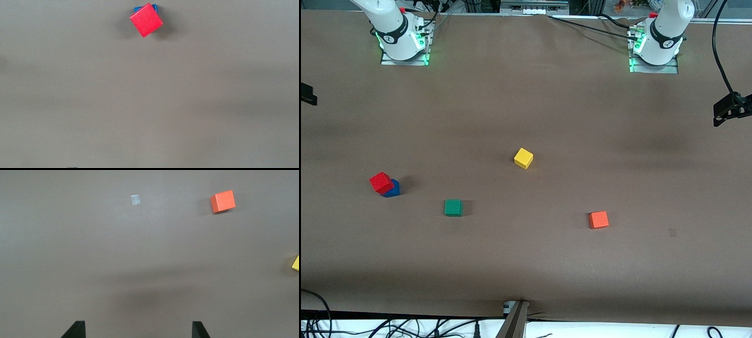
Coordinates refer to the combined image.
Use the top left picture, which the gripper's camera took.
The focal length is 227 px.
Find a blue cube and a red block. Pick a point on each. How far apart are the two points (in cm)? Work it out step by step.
Blue cube: at (137, 8), depth ≈ 48.7 cm
Red block: at (146, 20), depth ≈ 44.9 cm
Difference across the image ≈ 4.4 cm
Depth difference = 48.7 − 44.9 = 3.8 cm
Straight-line distance = √(difference across the image² + depth difference²) = √(4.4² + 3.8²) = 5.8 cm
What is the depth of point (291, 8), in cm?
52.5
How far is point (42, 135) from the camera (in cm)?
66.2
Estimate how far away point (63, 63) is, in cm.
58.5
